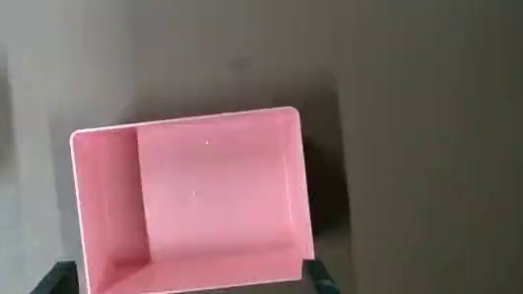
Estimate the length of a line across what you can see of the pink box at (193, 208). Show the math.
Real span ≈ 25.6 cm
Edge pixels: (183, 119), (202, 289)
Span in pixels = √((202 - 183)² + (289 - 119)²) = 171 px
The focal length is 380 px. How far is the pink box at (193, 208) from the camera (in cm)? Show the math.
Distance = focal length × real span / span in pixels = 380 × 25.6 / 171 = 56.9 cm
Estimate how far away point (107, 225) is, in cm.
61.0
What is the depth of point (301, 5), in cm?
61.6
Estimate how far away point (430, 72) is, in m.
0.613
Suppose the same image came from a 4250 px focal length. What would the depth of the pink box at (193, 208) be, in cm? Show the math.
Distance = focal length × real span / span in pixels = 4250 × 25.6 / 171 = 636.3 cm
